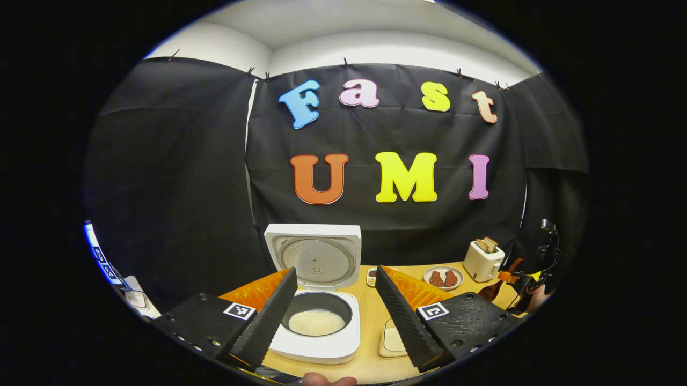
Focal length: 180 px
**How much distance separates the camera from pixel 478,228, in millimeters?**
739 mm

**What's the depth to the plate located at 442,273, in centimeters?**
61.4 cm

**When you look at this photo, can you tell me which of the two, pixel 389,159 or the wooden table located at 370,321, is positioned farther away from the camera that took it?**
Pixel 389,159

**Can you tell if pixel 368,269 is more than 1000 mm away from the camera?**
No

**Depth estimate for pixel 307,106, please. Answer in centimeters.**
85.8 cm

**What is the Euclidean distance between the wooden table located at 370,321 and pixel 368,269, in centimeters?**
33.5 cm

